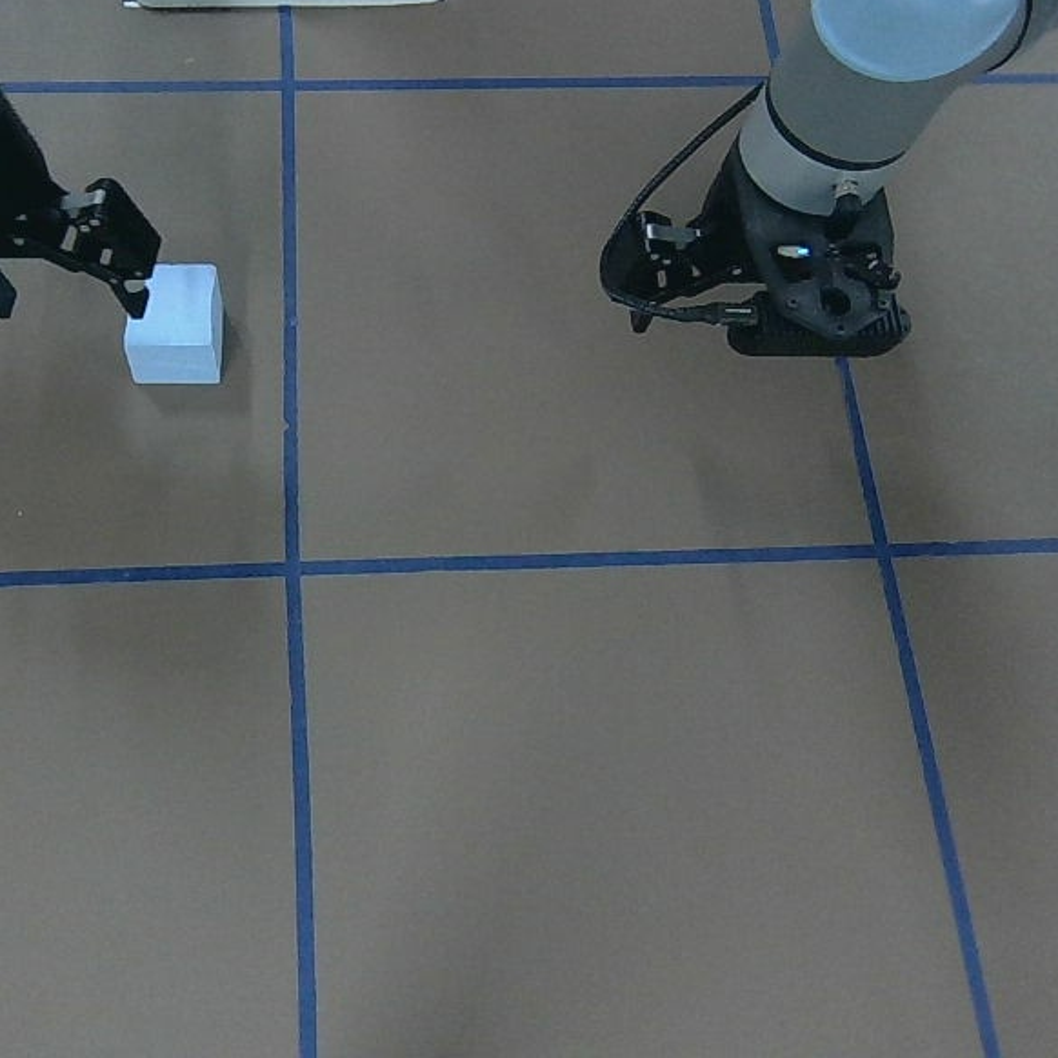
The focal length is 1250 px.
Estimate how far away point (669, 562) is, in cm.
84.9
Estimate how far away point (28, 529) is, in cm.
84.0
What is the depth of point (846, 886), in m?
0.76
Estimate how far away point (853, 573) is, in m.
0.85
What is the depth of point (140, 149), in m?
0.97
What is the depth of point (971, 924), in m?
0.76
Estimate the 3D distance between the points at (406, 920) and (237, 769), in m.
0.14
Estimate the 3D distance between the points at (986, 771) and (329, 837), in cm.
42.1
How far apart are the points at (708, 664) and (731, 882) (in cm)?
13.4
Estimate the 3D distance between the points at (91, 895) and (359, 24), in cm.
68.2
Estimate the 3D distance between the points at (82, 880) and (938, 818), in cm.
52.9
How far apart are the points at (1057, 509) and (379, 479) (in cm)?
47.6
